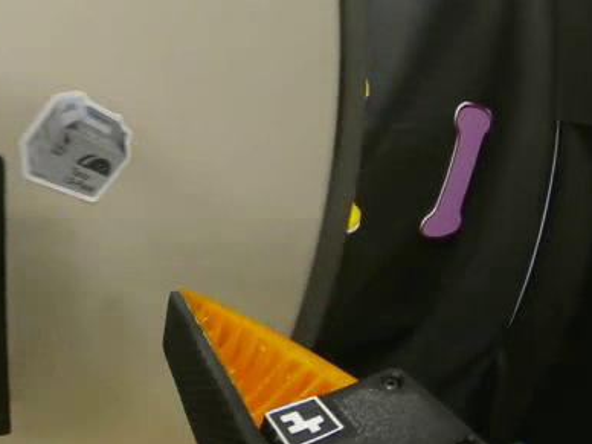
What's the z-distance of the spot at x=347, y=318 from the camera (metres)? ~0.931 m.
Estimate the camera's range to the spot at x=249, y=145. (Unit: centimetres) ~25.6 cm.
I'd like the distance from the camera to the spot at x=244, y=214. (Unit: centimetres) ~27.1 cm.
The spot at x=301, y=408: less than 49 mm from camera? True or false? False.
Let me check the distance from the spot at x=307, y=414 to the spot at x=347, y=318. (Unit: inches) ~34.0 in.
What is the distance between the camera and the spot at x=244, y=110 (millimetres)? ~247 mm.
